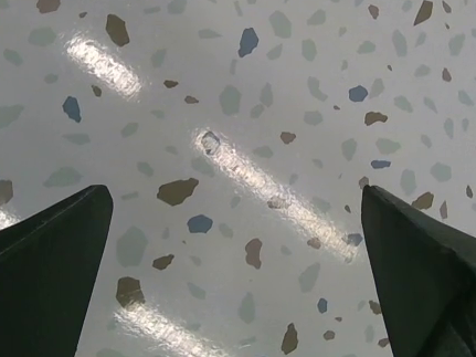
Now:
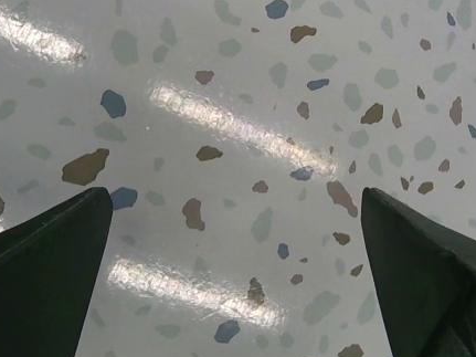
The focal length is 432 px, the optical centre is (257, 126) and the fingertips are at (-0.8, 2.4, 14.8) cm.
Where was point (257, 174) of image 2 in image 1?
[314, 230]
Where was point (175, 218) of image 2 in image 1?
[238, 252]
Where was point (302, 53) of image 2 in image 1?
[371, 135]
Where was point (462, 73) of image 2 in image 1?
out of view
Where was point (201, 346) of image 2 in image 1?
out of view
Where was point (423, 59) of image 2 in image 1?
out of view
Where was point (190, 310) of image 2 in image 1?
[233, 336]
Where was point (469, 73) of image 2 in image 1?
out of view
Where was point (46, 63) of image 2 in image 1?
[168, 100]
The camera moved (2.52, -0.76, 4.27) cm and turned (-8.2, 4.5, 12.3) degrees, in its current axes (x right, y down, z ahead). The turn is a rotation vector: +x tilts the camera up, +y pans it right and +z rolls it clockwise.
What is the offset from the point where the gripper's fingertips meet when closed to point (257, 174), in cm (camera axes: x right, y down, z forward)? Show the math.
In image 1: (314, 230)
Lens distortion: small
Without the rotation = (314, 230) rotated by (8.2, -4.5, -12.3) degrees = (293, 156)
Shift in x = 293 - 257 = 36 px
Pixels from centre = 293 - 257 = 36 px
Depth = (focal length · move right - pixels from centre · move ahead) / shift = (432 · 2.52 - 36 · 4.27) / 36 = (1088.64 - 153.72) / 36 = 934.92 / 36 = 26.0 cm
Right of the camera = (x - centre x) · depth / focal length = (257 - 257) · 26.0 / 432 = 0.0 cm
Down from the camera = (y - centre y) · depth / focal length = (174 - 126) · 26.0 / 432 = 2.9 cm
From the fingertips = (right, down, depth) - fingertips = (0.0, 2.9, 26.0) - (-0.8, 2.4, 14.8) = (0.8, 0.5, 11.2) cm
If I closed now, would that point be between the fingertips? no
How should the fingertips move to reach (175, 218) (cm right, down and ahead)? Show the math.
In image 1: (238, 252)
Lens distortion: small
Without the rotation = (238, 252) rotated by (8.2, -4.5, -12.3) degrees = (225, 193)
Shift in x = 225 - 175 = 50 px
Pixels from centre = 225 - 257 = -32 px
Depth = (focal length · move right - pixels from centre · move ahead) / shift = (432 · 2.52 - (-32) · 4.27) / 50 = (1088.64 - (-136.64)) / 50 = 1225.28 / 50 = 24.5 cm
Right of the camera = (x - centre x) · depth / focal length = (175 - 257) · 24.5 / 432 = -4.7 cm
Down from the camera = (y - centre y) · depth / focal length = (218 - 126) · 24.5 / 432 = 5.2 cm
From the fingertips = (right, down, depth) - fingertips = (-4.7, 5.2, 24.5) - (-0.8, 2.4, 14.8) = (-3.9, 2.8, 9.7) cm
If I closed now, would that point be between the fingertips? no
